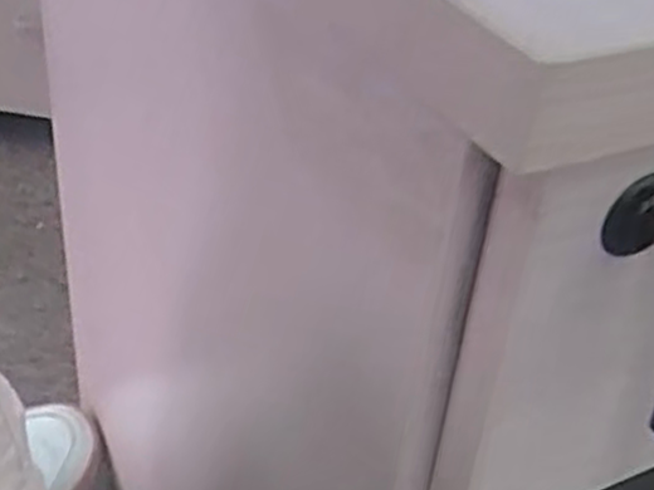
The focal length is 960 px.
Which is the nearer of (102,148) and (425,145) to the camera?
(425,145)

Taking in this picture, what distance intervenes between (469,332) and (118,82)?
0.333m

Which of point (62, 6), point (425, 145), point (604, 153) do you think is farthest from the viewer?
point (62, 6)

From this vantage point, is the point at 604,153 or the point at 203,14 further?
the point at 203,14

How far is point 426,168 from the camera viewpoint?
0.228m

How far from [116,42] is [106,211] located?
12.7 cm

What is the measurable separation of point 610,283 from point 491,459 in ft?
0.201

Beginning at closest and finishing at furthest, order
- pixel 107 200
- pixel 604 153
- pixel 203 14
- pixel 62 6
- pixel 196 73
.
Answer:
pixel 604 153 < pixel 203 14 < pixel 196 73 < pixel 62 6 < pixel 107 200

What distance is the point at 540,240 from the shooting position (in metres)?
0.214

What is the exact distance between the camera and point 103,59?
52.2 cm

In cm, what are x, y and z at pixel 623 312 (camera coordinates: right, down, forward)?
(7.6, 1.7, 24.5)

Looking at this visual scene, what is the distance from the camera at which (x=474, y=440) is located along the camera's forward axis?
26.1 cm

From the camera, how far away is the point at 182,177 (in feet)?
1.568

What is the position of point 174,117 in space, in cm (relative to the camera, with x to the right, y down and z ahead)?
(-7.3, -6.1, 46.4)

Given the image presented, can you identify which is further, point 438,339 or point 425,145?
point 438,339

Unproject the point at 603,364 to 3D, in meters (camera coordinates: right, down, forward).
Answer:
(0.073, 0.032, 0.255)

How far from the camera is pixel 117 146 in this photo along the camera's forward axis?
0.548m

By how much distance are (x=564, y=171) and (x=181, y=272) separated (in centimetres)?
34.7

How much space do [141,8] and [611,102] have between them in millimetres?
306

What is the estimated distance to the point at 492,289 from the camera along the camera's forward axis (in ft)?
0.746

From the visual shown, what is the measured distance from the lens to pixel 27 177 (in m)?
1.112

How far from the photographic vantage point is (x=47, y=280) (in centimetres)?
94.0

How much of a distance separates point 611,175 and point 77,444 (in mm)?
563
